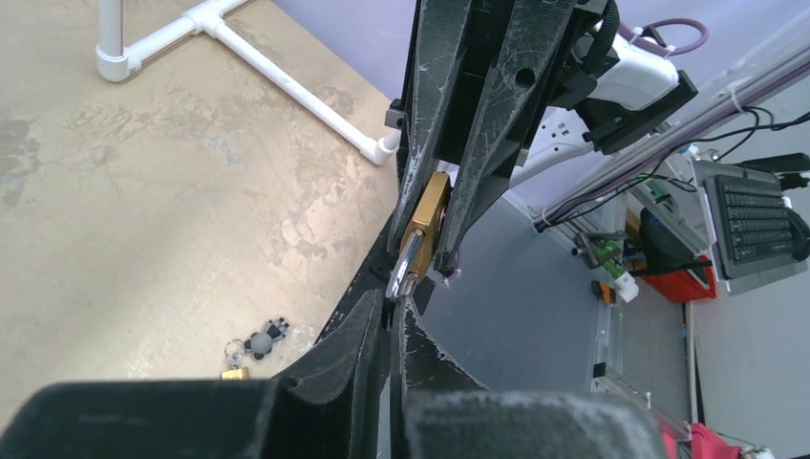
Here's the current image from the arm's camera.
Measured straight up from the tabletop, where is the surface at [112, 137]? About 0.0 centimeters.
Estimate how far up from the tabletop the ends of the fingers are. About 41.4 centimeters.
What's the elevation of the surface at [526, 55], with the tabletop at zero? About 47.4 centimeters.
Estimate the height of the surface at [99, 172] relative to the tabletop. About 0.0 centimeters.
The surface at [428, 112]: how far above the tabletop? About 44.1 centimeters.
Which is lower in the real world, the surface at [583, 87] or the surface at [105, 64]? The surface at [105, 64].
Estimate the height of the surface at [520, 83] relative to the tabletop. About 46.6 centimeters.
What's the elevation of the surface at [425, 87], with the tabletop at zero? About 44.4 centimeters.
